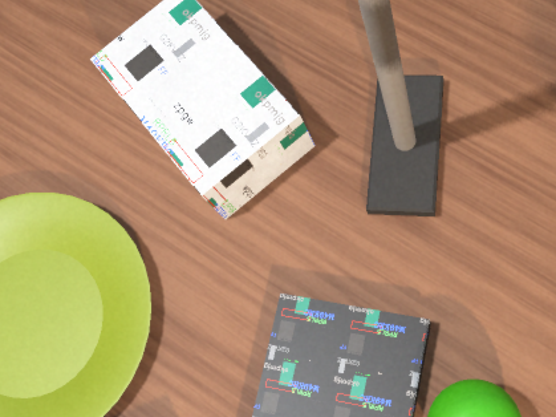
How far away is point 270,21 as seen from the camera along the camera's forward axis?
0.739m

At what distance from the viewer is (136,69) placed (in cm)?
67.9

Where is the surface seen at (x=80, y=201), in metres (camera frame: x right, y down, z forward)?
(-0.163, -0.006, 0.707)

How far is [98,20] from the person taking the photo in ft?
2.558

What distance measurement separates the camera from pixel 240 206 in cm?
68.9

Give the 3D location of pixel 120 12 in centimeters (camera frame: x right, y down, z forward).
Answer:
(-14.2, -17.7, 77.7)

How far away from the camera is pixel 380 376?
0.602 meters

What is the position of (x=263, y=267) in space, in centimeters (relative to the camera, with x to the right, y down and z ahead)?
(-1.1, 4.8, 67.0)

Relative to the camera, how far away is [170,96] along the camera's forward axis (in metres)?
0.664

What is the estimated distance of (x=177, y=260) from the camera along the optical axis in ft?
2.262

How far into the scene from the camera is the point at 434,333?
62.2cm

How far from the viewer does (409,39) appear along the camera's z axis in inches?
27.66
